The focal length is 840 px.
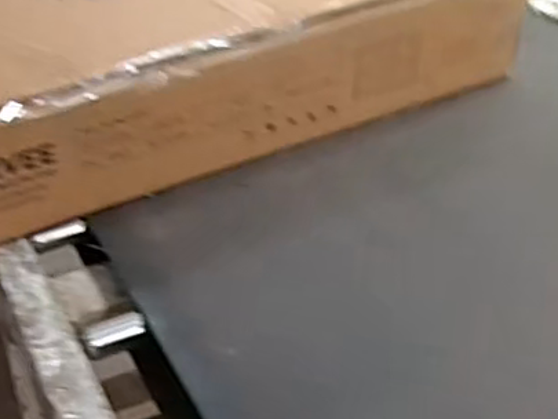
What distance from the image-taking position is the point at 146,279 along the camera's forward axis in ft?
2.913

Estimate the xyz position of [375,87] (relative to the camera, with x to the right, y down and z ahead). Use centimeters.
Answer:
(12.4, -16.1, 115.1)

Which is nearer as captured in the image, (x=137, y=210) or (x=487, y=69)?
(x=137, y=210)

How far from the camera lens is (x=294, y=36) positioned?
104.2cm

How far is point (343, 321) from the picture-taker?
0.861m

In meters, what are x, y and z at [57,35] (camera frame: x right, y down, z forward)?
(-0.283, -0.224, 1.050)

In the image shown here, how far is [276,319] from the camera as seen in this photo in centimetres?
86.1

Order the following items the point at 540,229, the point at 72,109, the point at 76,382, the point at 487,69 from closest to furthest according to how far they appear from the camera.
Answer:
the point at 76,382 → the point at 72,109 → the point at 540,229 → the point at 487,69

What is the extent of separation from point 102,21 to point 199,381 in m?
0.526

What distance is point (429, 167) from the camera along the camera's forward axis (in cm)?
110.1

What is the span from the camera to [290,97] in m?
1.090

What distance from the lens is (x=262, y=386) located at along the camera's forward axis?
2.586 ft

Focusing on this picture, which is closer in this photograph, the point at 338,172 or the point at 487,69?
the point at 338,172

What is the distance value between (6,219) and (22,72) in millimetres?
187

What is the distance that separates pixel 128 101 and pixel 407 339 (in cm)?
39.7

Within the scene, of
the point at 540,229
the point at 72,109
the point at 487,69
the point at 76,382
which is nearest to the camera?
the point at 76,382

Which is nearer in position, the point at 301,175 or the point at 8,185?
the point at 8,185

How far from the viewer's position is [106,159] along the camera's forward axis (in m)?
0.966

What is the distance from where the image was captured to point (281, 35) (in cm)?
104.1

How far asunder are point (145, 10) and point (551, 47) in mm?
630

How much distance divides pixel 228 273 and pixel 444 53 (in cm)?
46.3

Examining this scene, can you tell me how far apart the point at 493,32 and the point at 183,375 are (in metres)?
0.662

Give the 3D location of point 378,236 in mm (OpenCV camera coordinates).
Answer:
(112, 32, 995)
